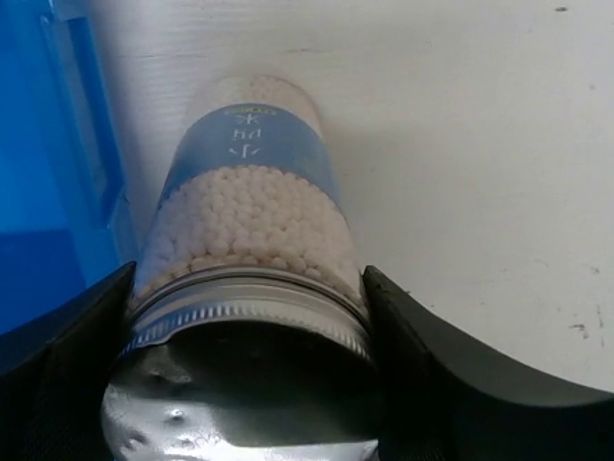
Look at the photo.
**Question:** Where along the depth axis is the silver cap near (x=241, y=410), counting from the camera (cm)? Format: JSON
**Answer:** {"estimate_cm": 10.1}

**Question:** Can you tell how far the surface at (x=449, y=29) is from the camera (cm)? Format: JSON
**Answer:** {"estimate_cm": 22.2}

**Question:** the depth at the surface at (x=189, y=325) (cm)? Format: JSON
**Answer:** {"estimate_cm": 9.2}

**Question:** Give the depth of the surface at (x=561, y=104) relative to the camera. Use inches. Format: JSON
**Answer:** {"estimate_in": 9.6}

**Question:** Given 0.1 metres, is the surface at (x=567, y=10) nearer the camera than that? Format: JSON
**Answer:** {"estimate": false}

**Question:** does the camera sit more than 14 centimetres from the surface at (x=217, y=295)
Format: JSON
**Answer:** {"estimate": false}

